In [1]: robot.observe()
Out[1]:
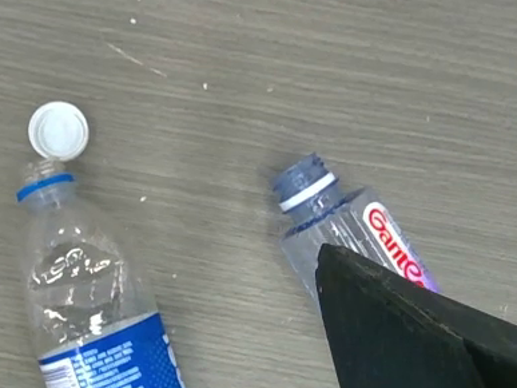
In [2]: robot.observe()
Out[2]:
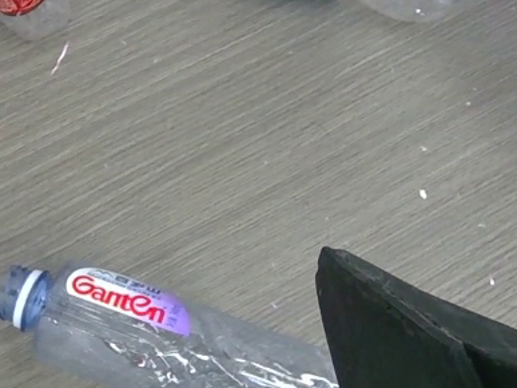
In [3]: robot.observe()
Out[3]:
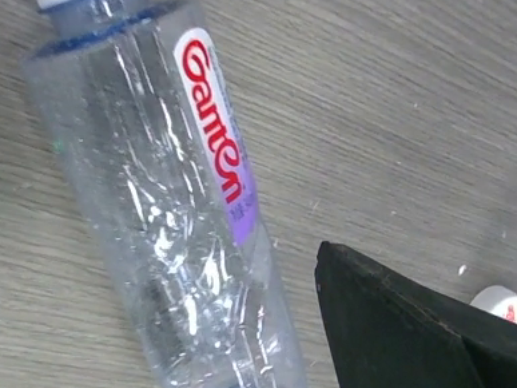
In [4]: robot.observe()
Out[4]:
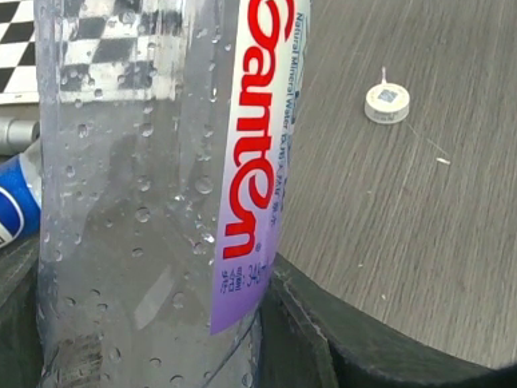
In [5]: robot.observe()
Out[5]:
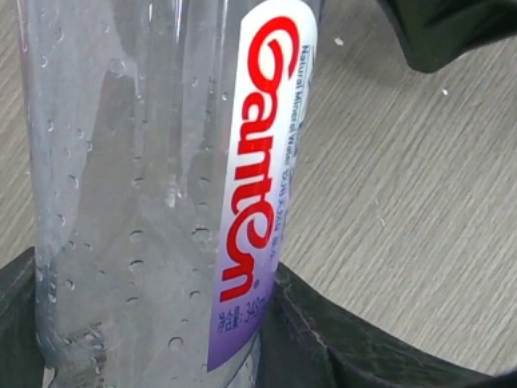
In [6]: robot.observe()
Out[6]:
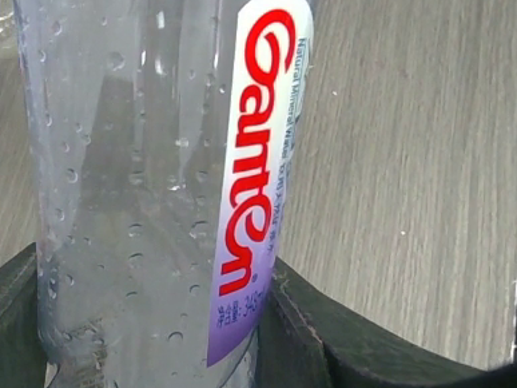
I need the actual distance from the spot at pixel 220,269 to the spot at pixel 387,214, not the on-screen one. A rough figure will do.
246 millimetres
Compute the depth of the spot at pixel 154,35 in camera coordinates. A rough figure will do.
81 millimetres
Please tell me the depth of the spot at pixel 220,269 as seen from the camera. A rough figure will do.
98 millimetres
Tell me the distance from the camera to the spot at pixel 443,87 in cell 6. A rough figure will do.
362 millimetres
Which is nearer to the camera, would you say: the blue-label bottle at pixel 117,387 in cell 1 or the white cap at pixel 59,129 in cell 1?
the blue-label bottle
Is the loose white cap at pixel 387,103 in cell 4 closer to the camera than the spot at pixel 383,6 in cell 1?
no
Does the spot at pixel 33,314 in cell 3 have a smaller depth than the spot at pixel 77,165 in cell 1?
yes
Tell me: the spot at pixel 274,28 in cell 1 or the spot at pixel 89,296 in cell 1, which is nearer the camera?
the spot at pixel 89,296 in cell 1
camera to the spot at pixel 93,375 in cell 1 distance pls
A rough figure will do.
252 millimetres
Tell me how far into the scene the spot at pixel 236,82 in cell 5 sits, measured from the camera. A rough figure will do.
86 millimetres
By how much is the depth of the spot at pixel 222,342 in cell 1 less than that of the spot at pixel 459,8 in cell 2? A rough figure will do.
94 millimetres
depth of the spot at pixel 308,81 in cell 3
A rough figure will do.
233 millimetres
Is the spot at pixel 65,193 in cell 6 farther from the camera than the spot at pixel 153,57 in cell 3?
no
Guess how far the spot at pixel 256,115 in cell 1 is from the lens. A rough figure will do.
331 millimetres
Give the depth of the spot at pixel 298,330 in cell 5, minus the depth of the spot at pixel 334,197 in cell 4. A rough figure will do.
-300 millimetres
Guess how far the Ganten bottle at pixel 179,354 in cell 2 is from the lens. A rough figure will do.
267 millimetres
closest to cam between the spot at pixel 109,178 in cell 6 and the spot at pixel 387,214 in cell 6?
the spot at pixel 109,178 in cell 6
